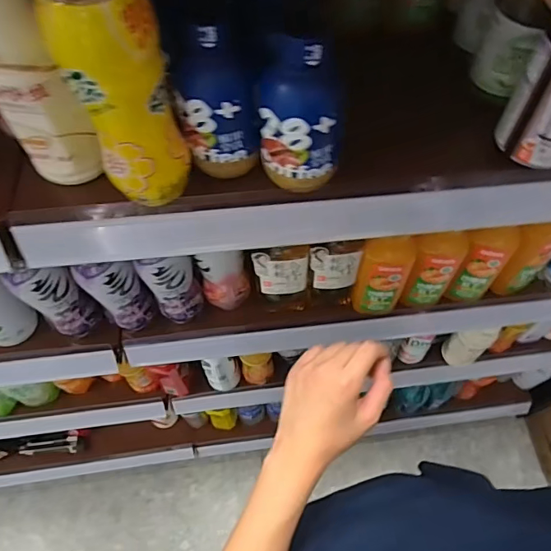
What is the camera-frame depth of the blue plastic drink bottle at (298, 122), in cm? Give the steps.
Edge pixels: (291, 35), (303, 192)
Real size across the line of sight ~ 12.1 cm
Size in pixels = sqrt((303 - 291)**2 + (192 - 35)**2) = 157 px
Focal length ~ 460 px
Depth = focal length * real size / size in pixels = 460 * 12.1 / 157 = 35.5 cm
